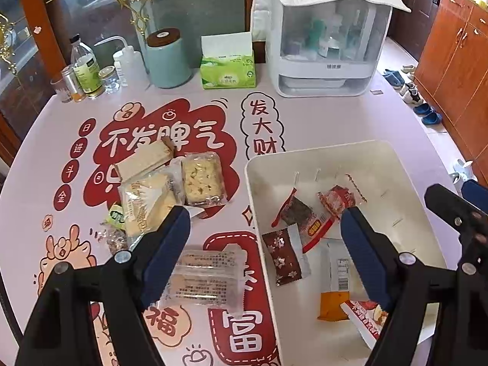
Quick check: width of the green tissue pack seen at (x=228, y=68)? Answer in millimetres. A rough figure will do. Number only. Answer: 128
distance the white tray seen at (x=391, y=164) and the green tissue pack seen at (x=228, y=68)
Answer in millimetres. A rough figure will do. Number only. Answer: 403
